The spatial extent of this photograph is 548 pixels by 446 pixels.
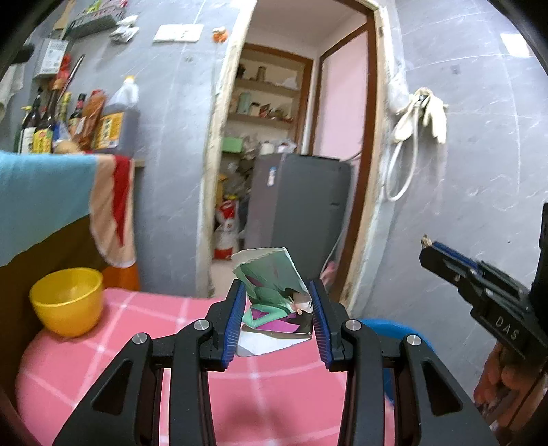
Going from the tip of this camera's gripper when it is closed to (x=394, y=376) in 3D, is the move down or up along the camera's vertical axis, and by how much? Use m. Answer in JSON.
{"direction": "down", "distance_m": 0.023}

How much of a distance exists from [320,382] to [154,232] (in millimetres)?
658

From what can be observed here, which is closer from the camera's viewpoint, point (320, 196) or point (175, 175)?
point (175, 175)

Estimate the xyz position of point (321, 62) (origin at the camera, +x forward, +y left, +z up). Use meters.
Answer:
(1.575, -0.468, 1.701)

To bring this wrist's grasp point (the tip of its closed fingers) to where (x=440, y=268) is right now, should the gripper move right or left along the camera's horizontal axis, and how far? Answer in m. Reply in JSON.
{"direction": "right", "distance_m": 0.125}

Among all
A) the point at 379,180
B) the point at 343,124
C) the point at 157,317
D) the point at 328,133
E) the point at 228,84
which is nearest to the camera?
the point at 157,317

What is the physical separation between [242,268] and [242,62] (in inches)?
89.78

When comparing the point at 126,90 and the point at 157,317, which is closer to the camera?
the point at 157,317

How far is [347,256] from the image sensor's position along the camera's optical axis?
102.8 centimetres

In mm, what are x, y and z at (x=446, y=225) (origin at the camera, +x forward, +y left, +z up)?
(618, -665, 24)

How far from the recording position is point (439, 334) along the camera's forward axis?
0.566m

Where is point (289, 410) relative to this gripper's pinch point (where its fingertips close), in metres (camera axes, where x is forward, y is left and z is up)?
(0.040, -0.016, -0.164)

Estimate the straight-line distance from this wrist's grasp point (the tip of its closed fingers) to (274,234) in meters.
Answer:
1.046

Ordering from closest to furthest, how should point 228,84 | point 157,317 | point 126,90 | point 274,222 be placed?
point 157,317
point 126,90
point 228,84
point 274,222

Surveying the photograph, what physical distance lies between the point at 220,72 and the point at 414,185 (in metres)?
0.903

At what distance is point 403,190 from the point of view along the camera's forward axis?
0.780 m

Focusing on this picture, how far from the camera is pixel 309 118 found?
1805 millimetres

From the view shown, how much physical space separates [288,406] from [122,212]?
20.76 inches

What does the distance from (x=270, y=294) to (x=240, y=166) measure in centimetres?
160.4

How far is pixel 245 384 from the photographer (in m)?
0.205

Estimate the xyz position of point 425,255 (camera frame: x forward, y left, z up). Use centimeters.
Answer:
(13.4, -11.8, -1.9)

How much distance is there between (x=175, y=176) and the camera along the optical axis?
60.7cm

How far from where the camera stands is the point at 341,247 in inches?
50.09

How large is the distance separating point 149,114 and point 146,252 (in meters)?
0.475

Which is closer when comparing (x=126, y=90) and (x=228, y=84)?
(x=126, y=90)

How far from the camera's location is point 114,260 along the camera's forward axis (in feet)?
1.334

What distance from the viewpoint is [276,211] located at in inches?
44.73
